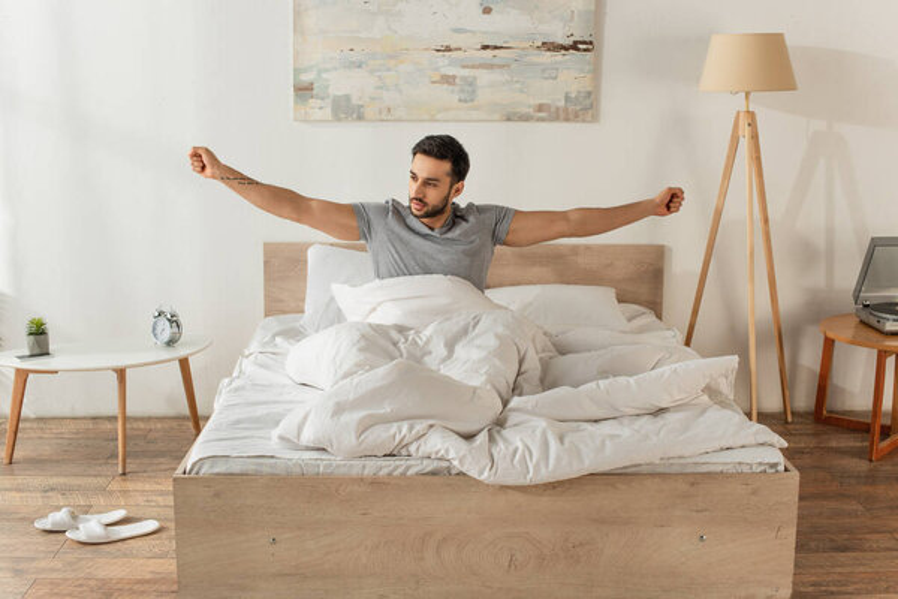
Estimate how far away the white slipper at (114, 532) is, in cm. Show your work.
Edge pixels: (66, 533), (157, 531)
Actual size parallel to the image plane: about 25.1 cm
Apparent size = sqrt((157 - 66)^2 + (533 - 531)^2) = 91 px
Focal length: about 1000 px
Depth = focal length * actual size / apparent size = 1000 * 25.1 / 91 = 275.8 cm
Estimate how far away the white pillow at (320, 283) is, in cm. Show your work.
Edge pixels: (314, 243), (313, 333)
Actual size parallel to the image plane: about 31.5 cm
Apparent size = sqrt((314 - 313)^2 + (333 - 243)^2) = 90 px
Depth = focal length * actual size / apparent size = 1000 * 31.5 / 90 = 350.0 cm
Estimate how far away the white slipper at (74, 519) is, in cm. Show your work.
Edge pixels: (33, 524), (125, 510)
Actual size parallel to the image plane: about 26.4 cm
Apparent size = sqrt((125 - 33)^2 + (524 - 510)^2) = 93 px
Depth = focal length * actual size / apparent size = 1000 * 26.4 / 93 = 283.9 cm
